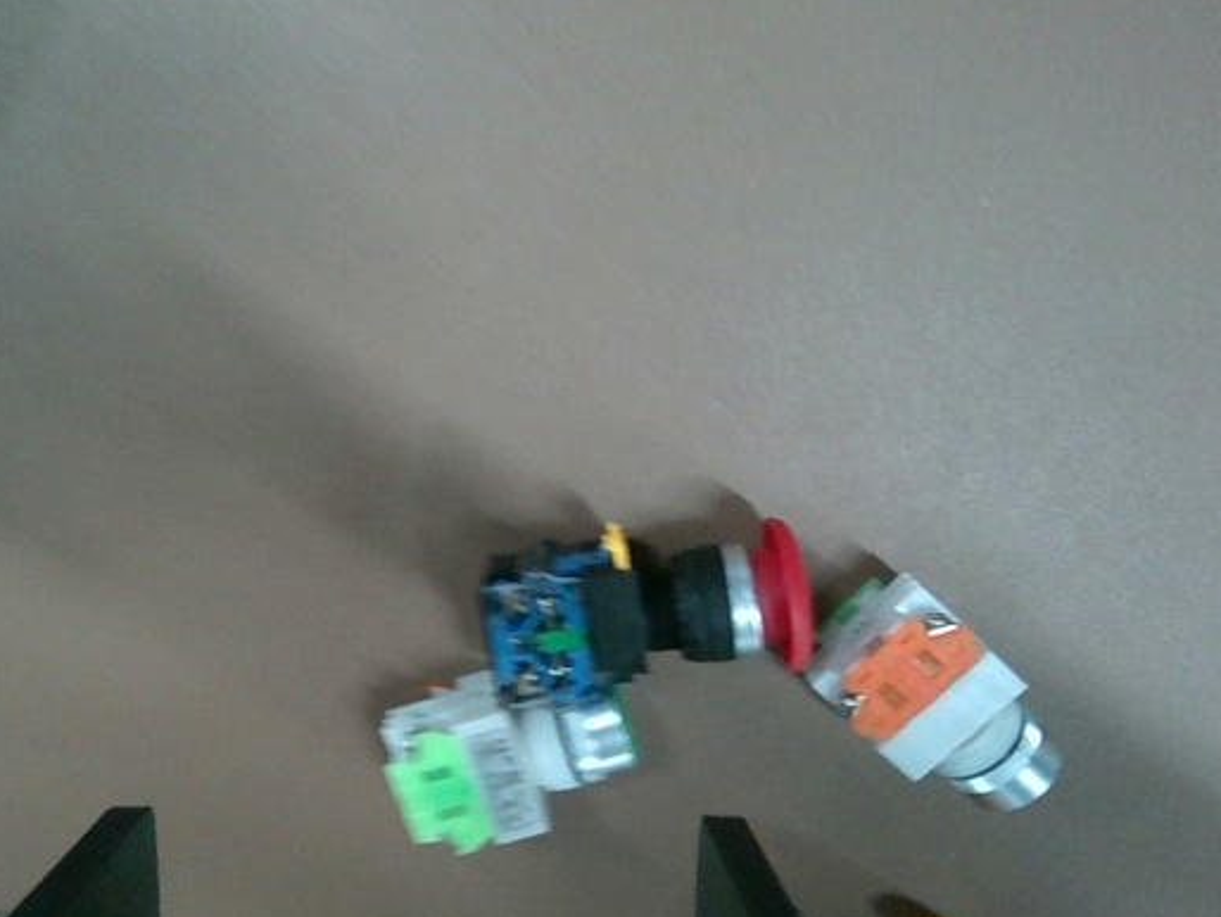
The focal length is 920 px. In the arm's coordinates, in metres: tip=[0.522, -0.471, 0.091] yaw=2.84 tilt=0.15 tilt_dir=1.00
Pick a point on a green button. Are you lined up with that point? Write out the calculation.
Green button: at (476, 773)
Going straight down, the gripper lands at: (460, 687)
Offset right in the image ≈ 0.005 m
Offset up in the image ≈ -0.018 m
Image right, in the arm's axes = (cos(yaw), sin(yaw)) = (cos(2.84), sin(2.84)) = (-0.955, 0.297)
Image up, in the arm's axes = (-sin(yaw), cos(yaw)) = (-0.297, -0.955)
Move = offset right · image right + offset up · image up = 0.005 · (-0.955, 0.297) + (-0.018) · (-0.297, -0.955) = (0.001, 0.019) m
Target = tip + move = (0.522, -0.471) + (0.001, 0.019) = (0.523, -0.452) m
Distance to move = √(0.001² + 0.019²) = 0.019 m
Lined up (within 0.02 m)? 0.019 < 0.02, so yes
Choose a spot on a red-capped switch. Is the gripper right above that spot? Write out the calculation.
Red-capped switch: at (659, 616)
Going straight down, the gripper lands at: (460, 687)
Offset right in the image ≈ 0.049 m
Offset up in the image ≈ 0.024 m
Image right, in the arm's axes = (cos(yaw), sin(yaw)) = (cos(2.84), sin(2.84)) = (-0.955, 0.297)
Image up, in the arm's axes = (-sin(yaw), cos(yaw)) = (-0.297, -0.955)
Move = offset right · image right + offset up · image up = 0.049 · (-0.955, 0.297) + 0.024 · (-0.297, -0.955) = (-0.054, -0.008) m
Target = tip + move = (0.522, -0.471) + (-0.054, -0.008) = (0.468, -0.479) m
Distance to move = √((-0.054)² + (-0.008)²) = 0.055 m
Lined up (within 0.02 m)? 0.055 ≥ 0.02, so no
